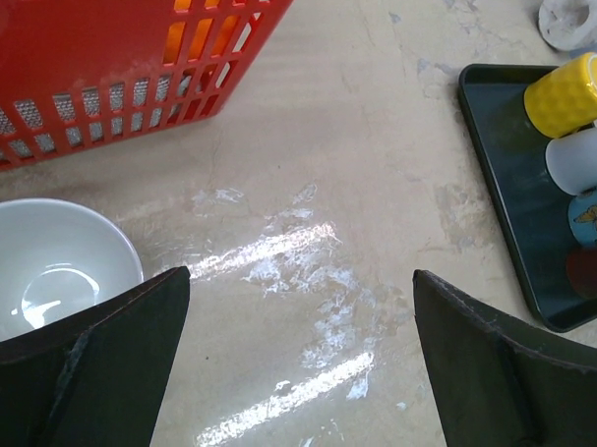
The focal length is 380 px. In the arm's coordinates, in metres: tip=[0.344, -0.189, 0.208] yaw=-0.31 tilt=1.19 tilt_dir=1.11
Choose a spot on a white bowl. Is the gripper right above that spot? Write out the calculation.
White bowl: at (69, 260)
Where the gripper would land: (226, 312)
Offset right in the picture ≈ -0.117 m
Offset up in the picture ≈ 0.032 m
Picture right, in the arm's axes = (cos(yaw), sin(yaw)) = (cos(-0.31), sin(-0.31)) = (0.952, -0.305)
Picture up, in the arm's axes = (-sin(yaw), cos(yaw)) = (0.305, 0.952)
Move = offset right * picture right + offset up * picture up = -0.117 * (0.952, -0.305) + 0.032 * (0.305, 0.952) = (-0.102, 0.066) m
Target = tip + move = (0.344, -0.189) + (-0.102, 0.066) = (0.242, -0.123) m
Length of the move = sqrt((-0.102)^2 + 0.066^2) = 0.121 m
Lined up (within 0.02 m)? 0.121 >= 0.02, so no
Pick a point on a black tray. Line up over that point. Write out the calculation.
Black tray: at (529, 205)
Where the gripper would land: (226, 312)
Offset right in the picture ≈ 0.377 m
Offset up in the picture ≈ 0.142 m
Picture right, in the arm's axes = (cos(yaw), sin(yaw)) = (cos(-0.31), sin(-0.31)) = (0.952, -0.305)
Picture up, in the arm's axes = (-sin(yaw), cos(yaw)) = (0.305, 0.952)
Move = offset right * picture right + offset up * picture up = 0.377 * (0.952, -0.305) + 0.142 * (0.305, 0.952) = (0.402, 0.020) m
Target = tip + move = (0.344, -0.189) + (0.402, 0.020) = (0.746, -0.169) m
Length of the move = sqrt(0.402^2 + 0.020^2) = 0.402 m
Lined up before the move (within 0.02 m)? 0.402 >= 0.02, so no
